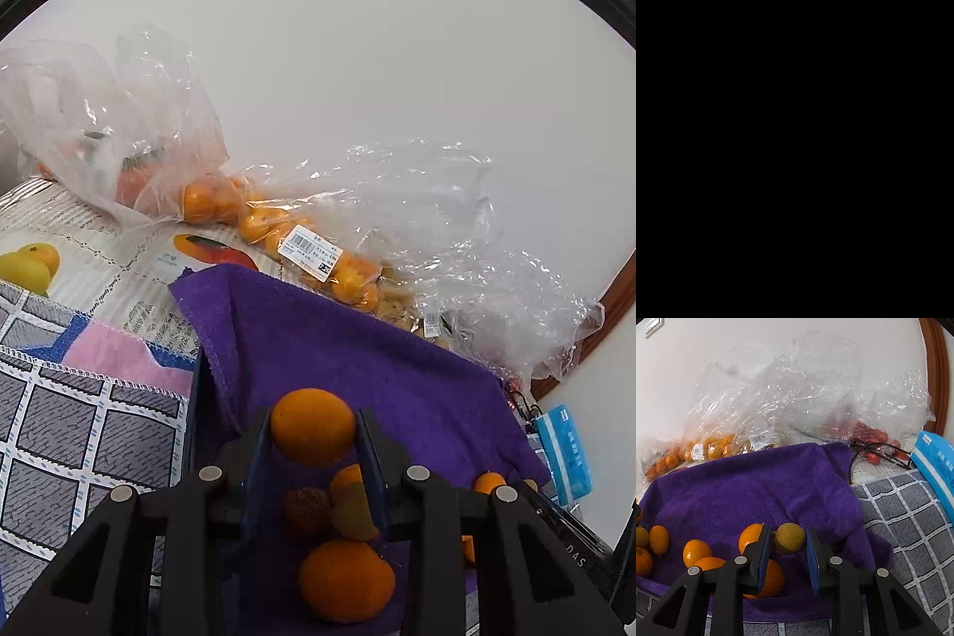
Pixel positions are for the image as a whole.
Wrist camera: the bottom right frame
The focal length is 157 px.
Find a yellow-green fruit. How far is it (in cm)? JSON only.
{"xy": [789, 538], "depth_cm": 10.9}
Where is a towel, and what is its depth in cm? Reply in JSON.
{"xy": [747, 493], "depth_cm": 21.2}
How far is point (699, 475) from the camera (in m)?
0.24
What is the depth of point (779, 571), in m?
0.10
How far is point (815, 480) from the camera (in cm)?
19.9
